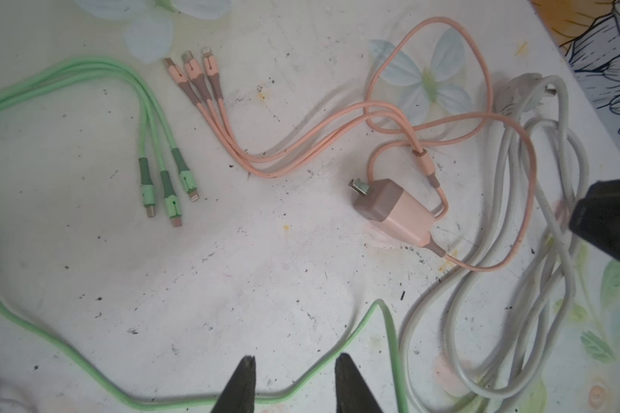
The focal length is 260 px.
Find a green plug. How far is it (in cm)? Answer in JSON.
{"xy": [171, 198], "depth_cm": 18.7}
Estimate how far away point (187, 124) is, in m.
0.200
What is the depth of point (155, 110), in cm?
19.7
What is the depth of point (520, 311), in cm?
24.8
